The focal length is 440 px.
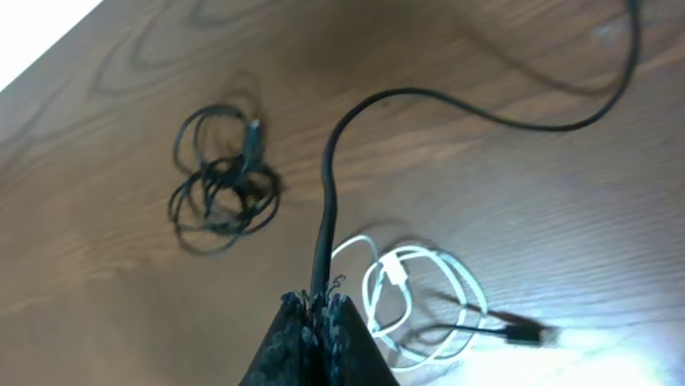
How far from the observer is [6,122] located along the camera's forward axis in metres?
0.68

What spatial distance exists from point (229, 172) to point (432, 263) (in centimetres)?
23.5

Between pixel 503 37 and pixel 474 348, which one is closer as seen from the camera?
pixel 503 37

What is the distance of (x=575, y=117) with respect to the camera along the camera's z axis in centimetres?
34.7

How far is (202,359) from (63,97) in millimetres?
424

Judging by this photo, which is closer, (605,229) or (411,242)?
(605,229)

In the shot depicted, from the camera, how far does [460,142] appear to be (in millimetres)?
384

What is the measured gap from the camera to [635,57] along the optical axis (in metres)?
0.33

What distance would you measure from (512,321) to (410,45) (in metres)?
0.25

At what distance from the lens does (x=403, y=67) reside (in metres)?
0.40

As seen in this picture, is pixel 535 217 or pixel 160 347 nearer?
pixel 535 217

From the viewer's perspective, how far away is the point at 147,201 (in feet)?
1.82

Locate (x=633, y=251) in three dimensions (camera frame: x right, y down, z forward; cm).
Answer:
(21.3, 4.3, 34.2)

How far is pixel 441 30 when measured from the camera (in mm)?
380

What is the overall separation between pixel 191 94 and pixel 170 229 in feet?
0.56

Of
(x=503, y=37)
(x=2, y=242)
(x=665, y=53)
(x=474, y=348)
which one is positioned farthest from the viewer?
(x=2, y=242)

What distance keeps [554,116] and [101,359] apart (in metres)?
0.66

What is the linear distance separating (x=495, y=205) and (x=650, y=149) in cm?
11.3

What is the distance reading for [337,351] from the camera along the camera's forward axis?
7.0 cm

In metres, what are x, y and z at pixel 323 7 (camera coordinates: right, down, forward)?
(-0.019, -0.180, 0.423)

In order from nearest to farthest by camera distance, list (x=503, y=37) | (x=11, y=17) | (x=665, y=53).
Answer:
1. (x=665, y=53)
2. (x=503, y=37)
3. (x=11, y=17)

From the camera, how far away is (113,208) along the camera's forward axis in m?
0.58

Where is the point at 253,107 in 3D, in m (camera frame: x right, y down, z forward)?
(-0.096, -0.093, 0.470)
